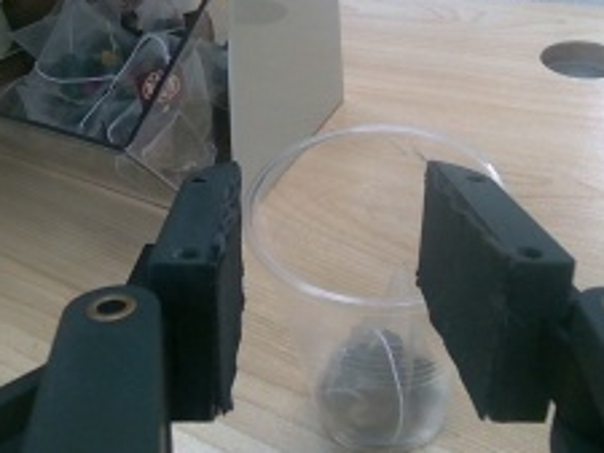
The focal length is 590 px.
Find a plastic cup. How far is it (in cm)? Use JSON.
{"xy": [318, 250], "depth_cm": 26.9}
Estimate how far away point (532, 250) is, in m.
0.075
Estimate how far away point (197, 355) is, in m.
0.077
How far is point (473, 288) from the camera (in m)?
0.083
